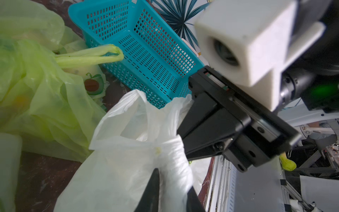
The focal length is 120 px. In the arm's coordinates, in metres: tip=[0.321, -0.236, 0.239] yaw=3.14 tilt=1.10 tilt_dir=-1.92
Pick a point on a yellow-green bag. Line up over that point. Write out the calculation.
Yellow-green bag: pixel (45, 95)
Spot straight below the gripper: (110, 176)
Gap right in the picture ~ -0.118 m
Gap up in the picture ~ 0.079 m
Picture right, in the arm's axes = (cos(yaw), sin(yaw)) = (cos(3.14), sin(3.14)) = (-1.000, 0.002)
Picture up, in the arm's axes = (-sin(yaw), cos(yaw)) = (-0.002, -1.000)
Move = gap right * picture right + gap up * picture up = -0.118 * (-1.000, 0.002) + 0.079 * (-0.002, -1.000) = (0.118, -0.079) m
New position = tip + move = (0.321, -0.236) + (0.118, -0.079) = (0.439, -0.315) m
Distance to move = sqrt(0.118**2 + (-0.079)**2) = 0.142 m
Already lined up (within 0.02 m)? 0.142 >= 0.02, so no
